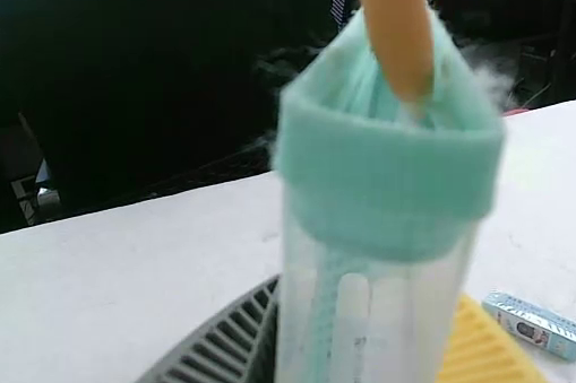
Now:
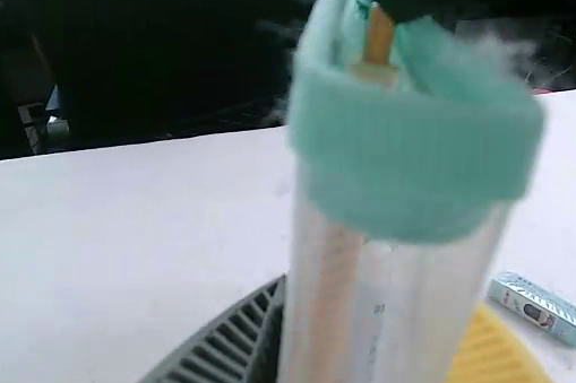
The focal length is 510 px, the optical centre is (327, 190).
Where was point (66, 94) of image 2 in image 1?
[53, 165]
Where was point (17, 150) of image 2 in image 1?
[12, 225]
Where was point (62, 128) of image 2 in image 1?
[53, 198]
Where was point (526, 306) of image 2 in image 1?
[519, 325]
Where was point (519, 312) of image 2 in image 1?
[513, 331]
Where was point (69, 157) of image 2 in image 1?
[58, 226]
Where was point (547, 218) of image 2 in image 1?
[533, 235]
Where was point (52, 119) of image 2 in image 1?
[42, 190]
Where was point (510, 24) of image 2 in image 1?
[485, 50]
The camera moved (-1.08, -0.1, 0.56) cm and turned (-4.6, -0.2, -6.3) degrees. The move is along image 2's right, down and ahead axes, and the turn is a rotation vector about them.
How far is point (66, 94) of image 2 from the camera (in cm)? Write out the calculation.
In image 1: (53, 165)
Lens distortion: small
With the camera's turn undone = (53, 165) rotated by (4.6, 0.2, 6.3) degrees = (59, 94)
Disparity in x = 59 − 66 = -7 px, too small to triangulate
Depth by eye ≈ 67.1 cm
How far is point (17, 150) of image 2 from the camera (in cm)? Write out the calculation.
In image 1: (12, 225)
Lens distortion: small
With the camera's turn undone = (12, 225) rotated by (4.6, 0.2, 6.3) degrees = (15, 149)
Disparity in x = 15 − 17 = -2 px, too small to triangulate
Depth by eye ≈ 143.6 cm
